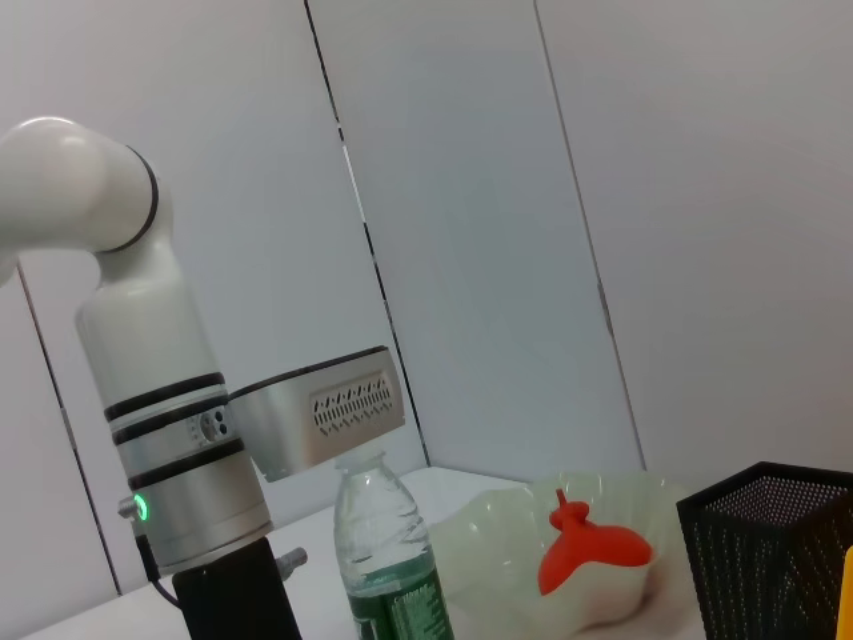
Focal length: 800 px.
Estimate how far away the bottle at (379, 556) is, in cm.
51.1
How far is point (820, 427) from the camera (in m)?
0.575
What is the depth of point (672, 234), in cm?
63.6
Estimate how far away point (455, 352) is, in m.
0.965
